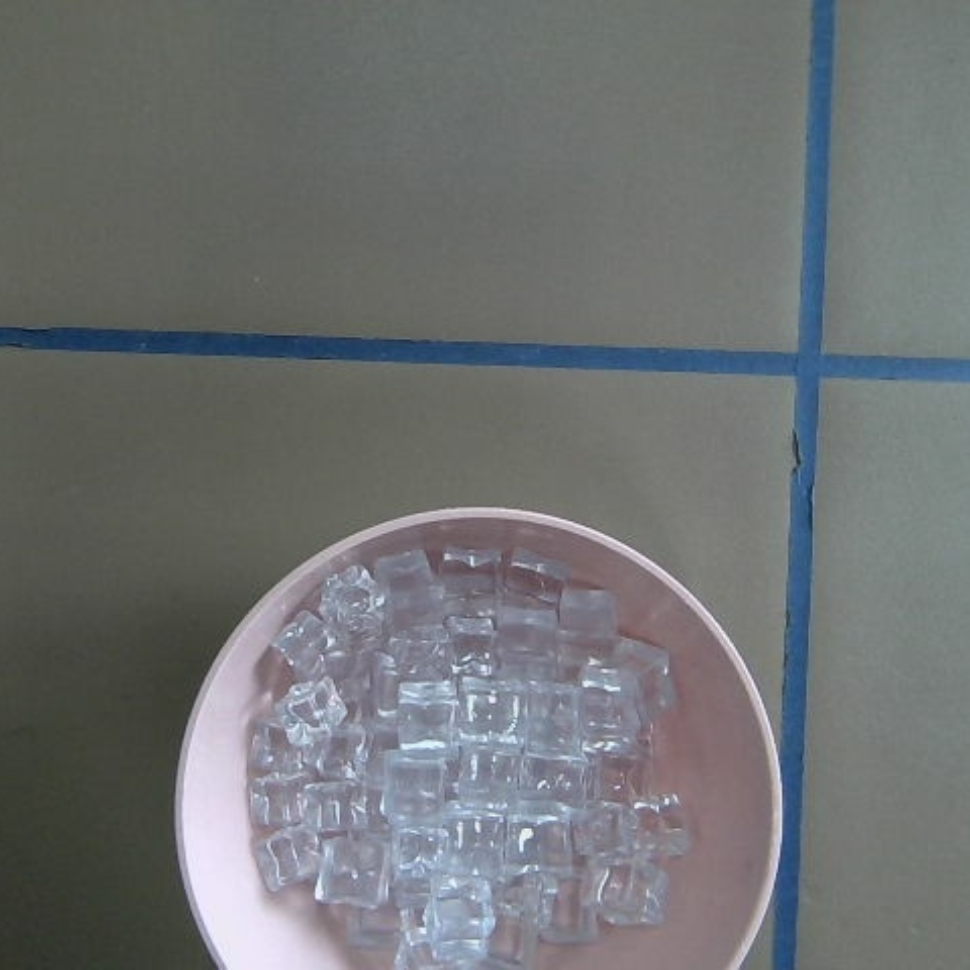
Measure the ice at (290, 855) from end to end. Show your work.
Physical size ≈ 2.3 cm
Opposite edges: (260, 866), (317, 847)
Apparent size = √((317 - 260)² + (866 - 847)²) = 60 px
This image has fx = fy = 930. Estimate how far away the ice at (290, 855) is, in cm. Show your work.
Depth = focal length · physical size / apparent size = 930 · 2.3 / 60 = 35.6 cm
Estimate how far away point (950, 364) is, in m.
0.405
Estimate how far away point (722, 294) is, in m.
0.405
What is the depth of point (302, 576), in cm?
31.0
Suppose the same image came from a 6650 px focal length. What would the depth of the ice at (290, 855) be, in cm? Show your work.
Depth = focal length · physical size / apparent size = 6650 · 2.3 / 60 = 254.9 cm
